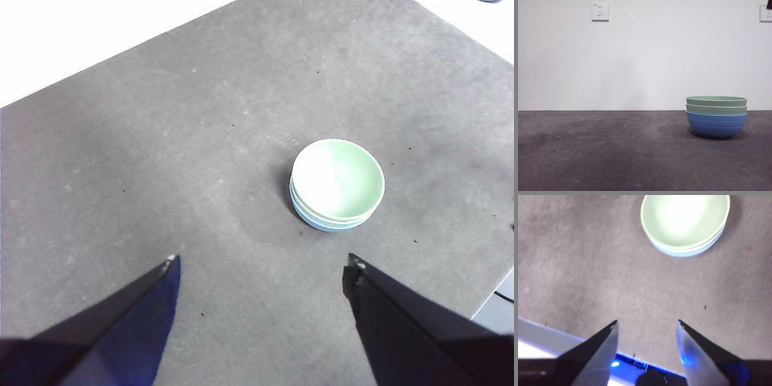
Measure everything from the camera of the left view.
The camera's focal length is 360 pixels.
Edge to edge, how wide is the stacked bowls at pixel <337, 185>? Give it in cm. Answer in JSON. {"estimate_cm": 15.4}
Checking: how far is the stacked bowls at pixel <337, 185> from my camera right now? Give it in cm. Answer in JSON. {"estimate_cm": 63.2}
